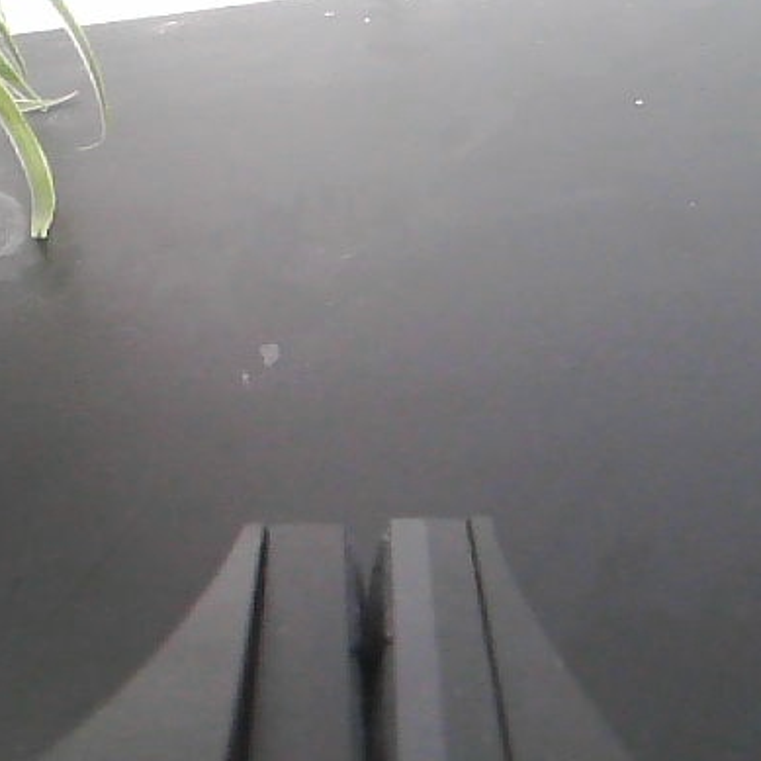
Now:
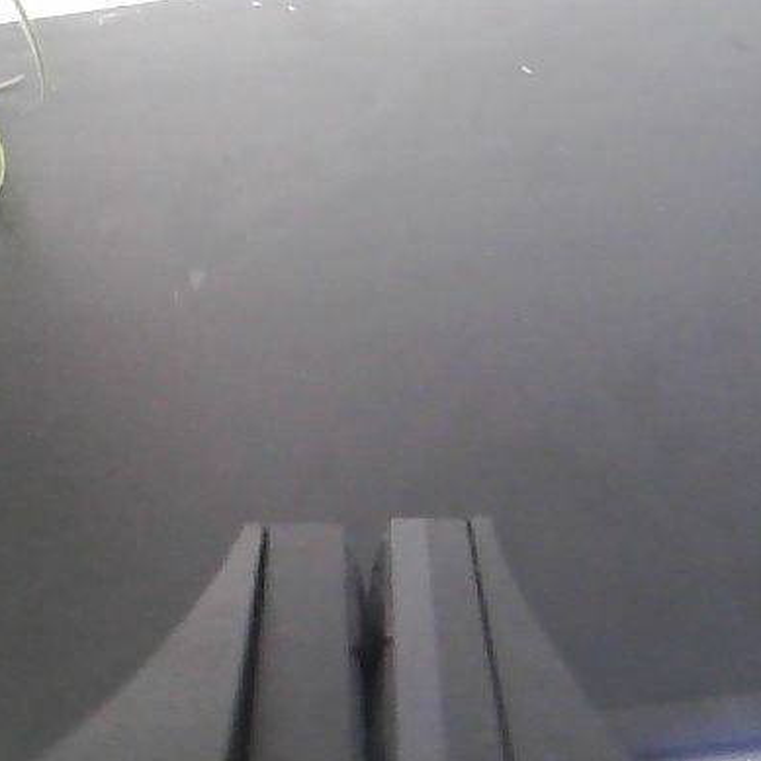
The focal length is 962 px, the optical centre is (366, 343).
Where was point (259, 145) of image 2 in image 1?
[337, 185]
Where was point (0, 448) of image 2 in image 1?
[41, 573]
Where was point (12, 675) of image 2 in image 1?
out of view
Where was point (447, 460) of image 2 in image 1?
[591, 631]
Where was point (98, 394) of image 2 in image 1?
[157, 503]
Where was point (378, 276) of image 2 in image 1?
[485, 361]
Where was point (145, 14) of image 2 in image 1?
[208, 23]
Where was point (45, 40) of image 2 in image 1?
[101, 53]
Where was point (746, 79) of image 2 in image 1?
out of view
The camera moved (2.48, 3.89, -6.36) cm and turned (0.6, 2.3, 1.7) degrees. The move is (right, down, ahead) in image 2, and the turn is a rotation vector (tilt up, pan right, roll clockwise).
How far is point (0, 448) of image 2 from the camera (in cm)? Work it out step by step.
Same point in image 1: (41, 573)
Lens distortion: small
Without the rotation = (41, 573) rotated by (-0.6, -2.3, -1.7) degrees = (4, 597)
Disparity in y = 597 - 448 = 149 px
Pixels from centre = 597 - 343 = 254 px
Depth = (focal length * move down - pixels from centre * move ahead) / disparity = (962 * 3.89 - 254 * (-6.36)) / 149 = (3742.18 - (-1615.44)) / 149 = 5357.62 / 149 = 36.0 cm
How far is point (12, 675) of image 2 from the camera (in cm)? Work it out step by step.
Same point in image 1: out of view, so can't triangulate
Depth ≈ 27.8 cm
